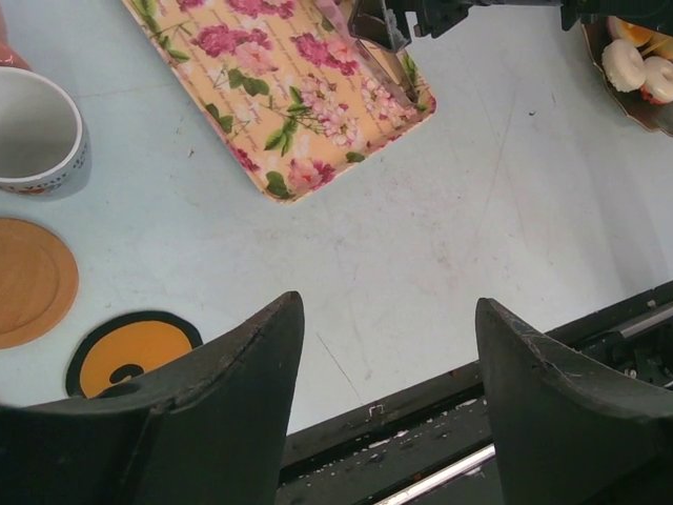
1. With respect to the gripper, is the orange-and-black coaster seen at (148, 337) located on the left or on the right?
Horizontally, the orange-and-black coaster seen at (148, 337) is offset from the gripper to the left.
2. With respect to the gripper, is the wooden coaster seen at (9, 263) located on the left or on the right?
Horizontally, the wooden coaster seen at (9, 263) is offset from the gripper to the left.
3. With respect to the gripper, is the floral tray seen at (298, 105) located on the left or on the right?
Horizontally, the floral tray seen at (298, 105) is offset from the gripper to the left.
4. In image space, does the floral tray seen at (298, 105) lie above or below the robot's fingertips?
The floral tray seen at (298, 105) appears above the robot's fingertips in the image.
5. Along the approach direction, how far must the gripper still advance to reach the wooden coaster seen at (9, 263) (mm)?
For the fingertips to be even with the wooden coaster seen at (9, 263), the arm must advance 110 millimetres.
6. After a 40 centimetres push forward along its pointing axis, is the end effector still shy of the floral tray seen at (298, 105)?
No.
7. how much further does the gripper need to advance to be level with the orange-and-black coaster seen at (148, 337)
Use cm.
The axial distance from the jaws to the orange-and-black coaster seen at (148, 337) is 8.7 centimetres.
